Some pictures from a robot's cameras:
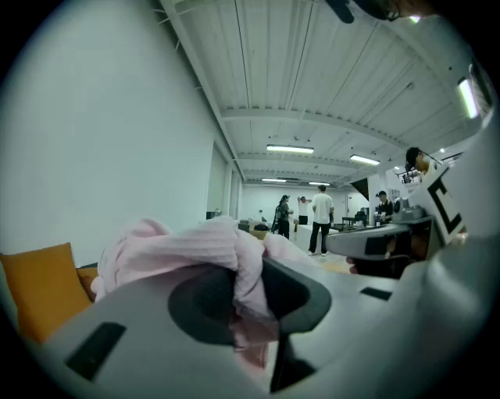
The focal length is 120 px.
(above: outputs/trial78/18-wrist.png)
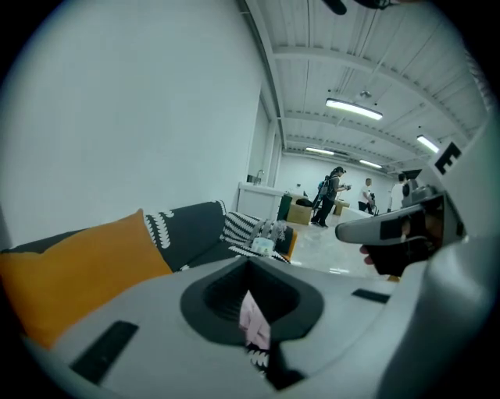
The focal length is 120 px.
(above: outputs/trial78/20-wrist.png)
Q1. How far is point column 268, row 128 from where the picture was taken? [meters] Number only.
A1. 2.50

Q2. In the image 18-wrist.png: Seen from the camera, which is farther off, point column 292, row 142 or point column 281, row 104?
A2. point column 292, row 142

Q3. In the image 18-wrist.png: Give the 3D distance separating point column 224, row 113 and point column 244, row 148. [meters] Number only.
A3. 1.34

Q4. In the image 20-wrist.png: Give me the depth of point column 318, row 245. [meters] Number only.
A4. 1.62

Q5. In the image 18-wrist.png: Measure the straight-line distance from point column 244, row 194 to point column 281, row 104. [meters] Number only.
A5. 3.27

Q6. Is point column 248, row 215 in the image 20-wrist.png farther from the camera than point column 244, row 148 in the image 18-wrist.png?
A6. no

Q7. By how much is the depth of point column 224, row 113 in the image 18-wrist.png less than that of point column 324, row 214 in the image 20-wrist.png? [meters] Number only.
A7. 0.69

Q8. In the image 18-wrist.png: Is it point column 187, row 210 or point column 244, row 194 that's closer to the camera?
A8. point column 187, row 210

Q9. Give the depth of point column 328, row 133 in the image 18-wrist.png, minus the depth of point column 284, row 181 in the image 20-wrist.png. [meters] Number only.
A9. -2.19

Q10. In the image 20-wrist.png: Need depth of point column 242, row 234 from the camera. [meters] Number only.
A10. 0.85

